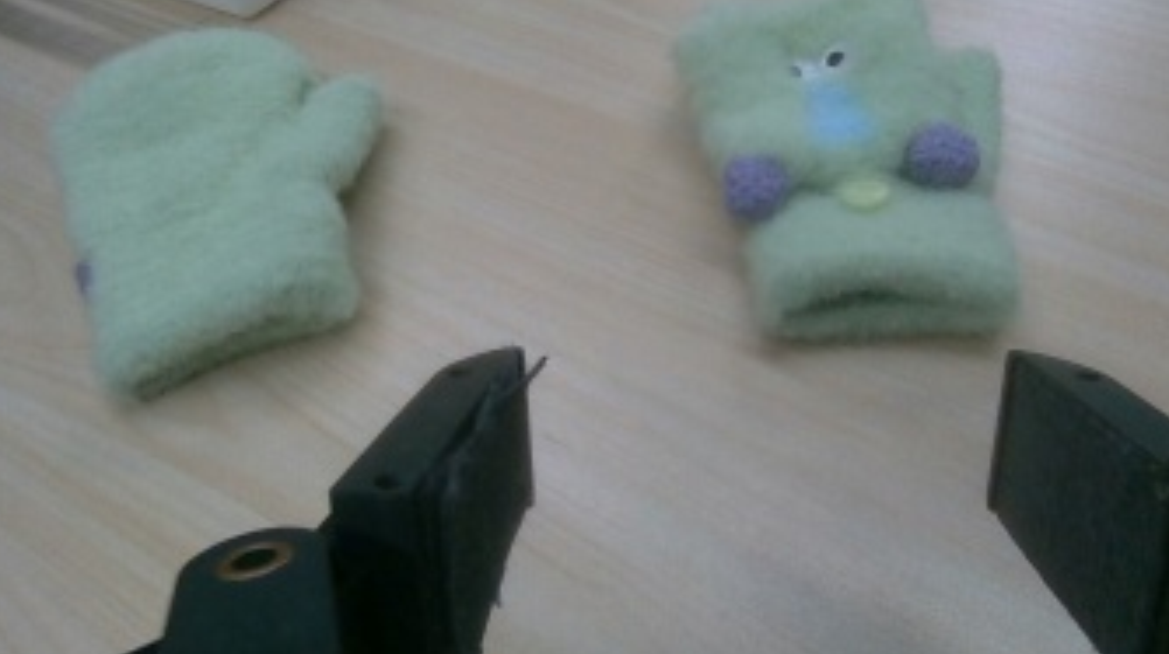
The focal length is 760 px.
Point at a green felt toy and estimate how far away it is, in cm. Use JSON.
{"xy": [211, 145], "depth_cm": 19.6}
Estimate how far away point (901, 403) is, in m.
0.157
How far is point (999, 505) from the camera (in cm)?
10.0
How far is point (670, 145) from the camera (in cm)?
21.1
